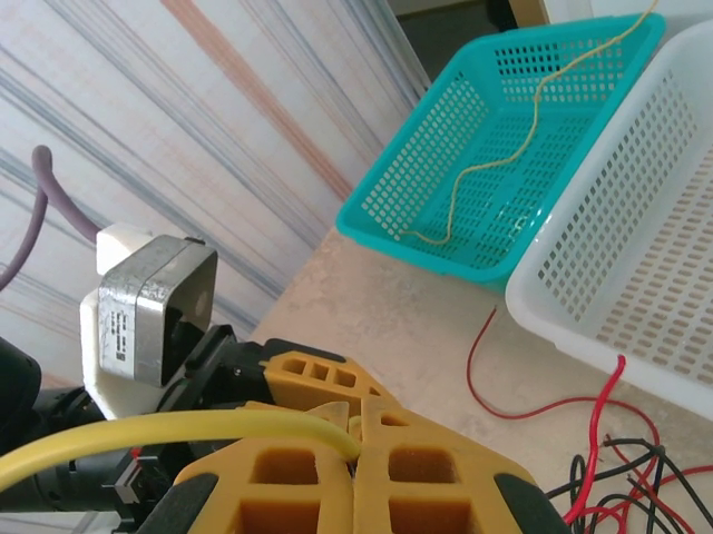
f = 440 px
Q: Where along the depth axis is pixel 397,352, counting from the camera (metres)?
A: 0.532
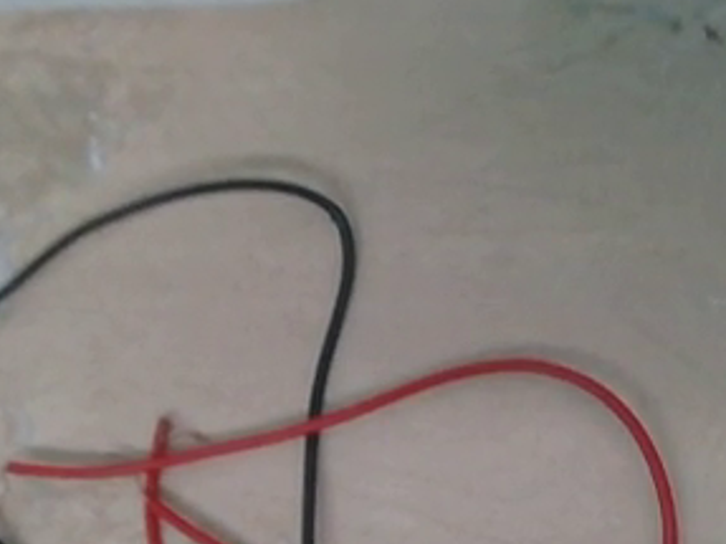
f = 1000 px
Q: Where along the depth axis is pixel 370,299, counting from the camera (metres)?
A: 0.256
